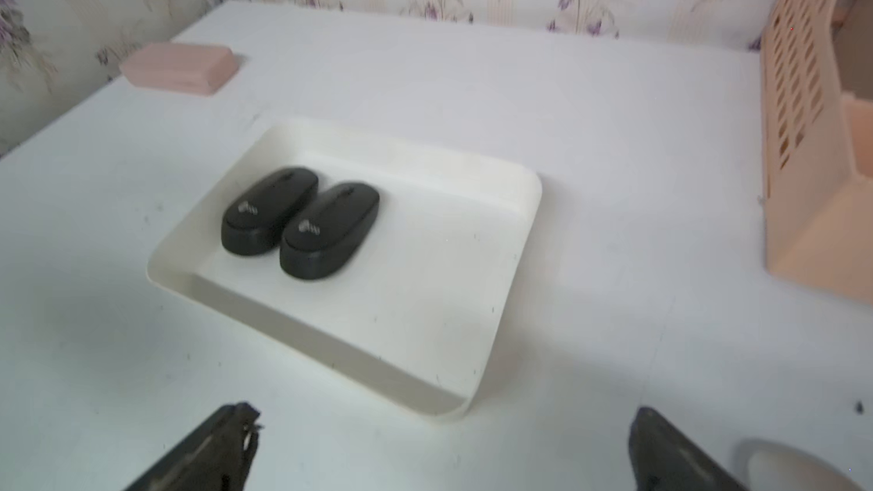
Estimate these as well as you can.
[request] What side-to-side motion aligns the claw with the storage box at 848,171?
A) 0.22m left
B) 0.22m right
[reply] B) 0.22m right
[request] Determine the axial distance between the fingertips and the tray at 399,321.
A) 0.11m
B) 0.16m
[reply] B) 0.16m
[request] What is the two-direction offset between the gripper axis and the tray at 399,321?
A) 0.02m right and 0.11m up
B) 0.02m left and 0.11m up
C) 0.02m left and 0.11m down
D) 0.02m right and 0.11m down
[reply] C) 0.02m left and 0.11m down
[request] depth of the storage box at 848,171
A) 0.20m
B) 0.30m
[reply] A) 0.20m
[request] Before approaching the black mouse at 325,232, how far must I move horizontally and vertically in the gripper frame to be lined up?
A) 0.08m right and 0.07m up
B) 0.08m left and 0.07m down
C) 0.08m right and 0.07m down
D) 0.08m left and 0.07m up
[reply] B) 0.08m left and 0.07m down
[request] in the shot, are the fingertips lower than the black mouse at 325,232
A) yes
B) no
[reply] A) yes
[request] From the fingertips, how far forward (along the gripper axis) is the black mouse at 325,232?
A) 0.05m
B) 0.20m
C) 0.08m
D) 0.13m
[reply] B) 0.20m
